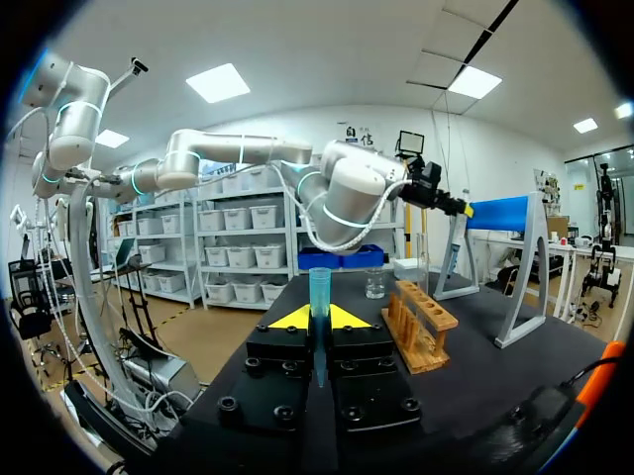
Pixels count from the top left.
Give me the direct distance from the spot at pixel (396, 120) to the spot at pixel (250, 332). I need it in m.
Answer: That's roughly 3.14m.
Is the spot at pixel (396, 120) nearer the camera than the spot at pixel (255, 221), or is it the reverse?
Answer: The spot at pixel (255, 221), I think.
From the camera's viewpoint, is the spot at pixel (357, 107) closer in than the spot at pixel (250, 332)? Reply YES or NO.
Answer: NO
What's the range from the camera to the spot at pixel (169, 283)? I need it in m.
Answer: It's roughly 2.29m from the lens.
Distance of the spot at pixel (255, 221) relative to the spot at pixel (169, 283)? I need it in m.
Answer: ~1.65m
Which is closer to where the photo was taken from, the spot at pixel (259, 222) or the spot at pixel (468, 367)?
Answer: The spot at pixel (468, 367) is nearer the lens.
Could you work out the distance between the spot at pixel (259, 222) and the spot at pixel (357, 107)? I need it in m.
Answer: About 2.03m apart.
